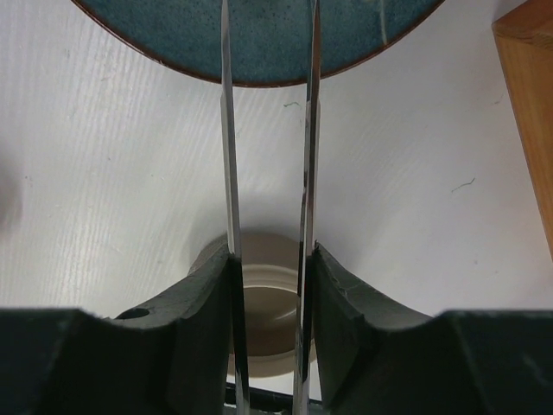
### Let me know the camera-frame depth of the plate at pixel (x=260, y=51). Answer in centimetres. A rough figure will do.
16

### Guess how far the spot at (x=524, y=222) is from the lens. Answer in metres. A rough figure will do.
0.26

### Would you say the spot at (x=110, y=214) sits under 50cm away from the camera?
yes

